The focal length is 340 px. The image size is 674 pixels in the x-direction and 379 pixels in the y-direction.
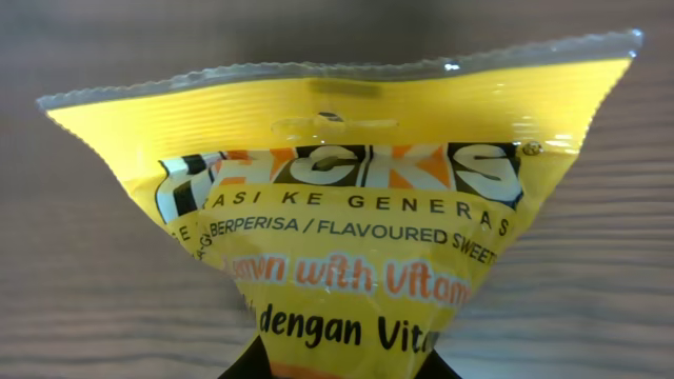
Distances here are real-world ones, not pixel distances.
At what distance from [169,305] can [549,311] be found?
0.611 feet

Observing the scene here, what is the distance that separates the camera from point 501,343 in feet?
0.504

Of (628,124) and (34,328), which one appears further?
(34,328)

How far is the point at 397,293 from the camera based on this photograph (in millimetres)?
70

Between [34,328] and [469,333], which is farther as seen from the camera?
[34,328]

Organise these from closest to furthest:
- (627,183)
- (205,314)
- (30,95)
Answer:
(627,183) → (205,314) → (30,95)

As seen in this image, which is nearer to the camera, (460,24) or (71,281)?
(460,24)

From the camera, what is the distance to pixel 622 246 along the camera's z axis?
14.8 cm

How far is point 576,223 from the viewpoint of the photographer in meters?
0.151

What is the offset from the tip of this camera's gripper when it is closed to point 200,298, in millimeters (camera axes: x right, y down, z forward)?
(-71, 23, 82)

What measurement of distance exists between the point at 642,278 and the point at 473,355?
0.080m

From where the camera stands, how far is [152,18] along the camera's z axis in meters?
0.190

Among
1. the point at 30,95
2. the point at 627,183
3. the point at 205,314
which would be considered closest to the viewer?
the point at 627,183

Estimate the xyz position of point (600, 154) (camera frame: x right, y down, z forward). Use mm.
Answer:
(116, -16, 151)

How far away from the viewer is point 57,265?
192 mm

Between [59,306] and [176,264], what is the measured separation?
0.251ft

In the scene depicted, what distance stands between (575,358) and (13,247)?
0.985 feet

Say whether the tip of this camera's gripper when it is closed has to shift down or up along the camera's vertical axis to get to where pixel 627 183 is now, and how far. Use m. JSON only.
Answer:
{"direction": "up", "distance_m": 0.037}

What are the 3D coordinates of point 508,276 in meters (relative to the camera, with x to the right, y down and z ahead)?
(0.077, 0.039, 0.155)

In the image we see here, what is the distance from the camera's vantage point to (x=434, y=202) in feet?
0.293

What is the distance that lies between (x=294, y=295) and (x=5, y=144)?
0.235 m

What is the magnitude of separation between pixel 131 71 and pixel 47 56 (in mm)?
57

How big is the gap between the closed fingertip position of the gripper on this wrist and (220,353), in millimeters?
111

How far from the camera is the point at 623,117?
5.91 inches

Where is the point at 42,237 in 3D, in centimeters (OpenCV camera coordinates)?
(-17.1, 2.7, 19.4)

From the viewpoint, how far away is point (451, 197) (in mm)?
91

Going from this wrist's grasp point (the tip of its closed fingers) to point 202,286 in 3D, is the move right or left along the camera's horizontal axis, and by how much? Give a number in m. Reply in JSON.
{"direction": "left", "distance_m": 0.070}
